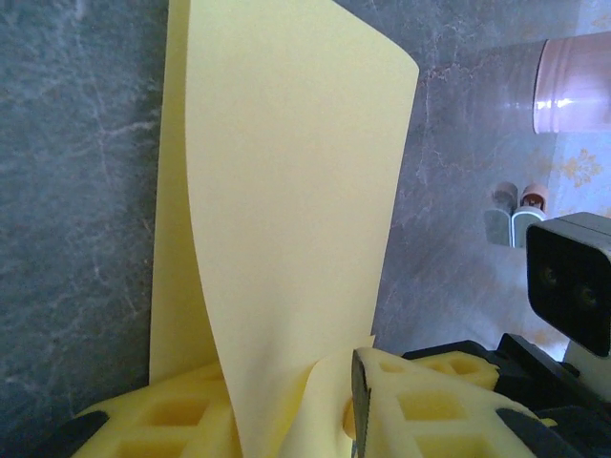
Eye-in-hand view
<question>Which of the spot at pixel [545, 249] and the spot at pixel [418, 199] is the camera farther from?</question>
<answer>The spot at pixel [418, 199].</answer>
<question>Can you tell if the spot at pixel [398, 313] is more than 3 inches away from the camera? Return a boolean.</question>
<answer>True</answer>
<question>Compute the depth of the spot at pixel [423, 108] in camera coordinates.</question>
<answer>Roughly 6.4 inches.</answer>
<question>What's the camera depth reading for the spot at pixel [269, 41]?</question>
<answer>Roughly 3.4 inches.</answer>
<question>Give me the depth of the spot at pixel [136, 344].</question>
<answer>Roughly 2.9 inches.</answer>
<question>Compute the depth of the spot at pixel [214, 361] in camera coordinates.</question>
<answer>Roughly 3.4 inches.</answer>
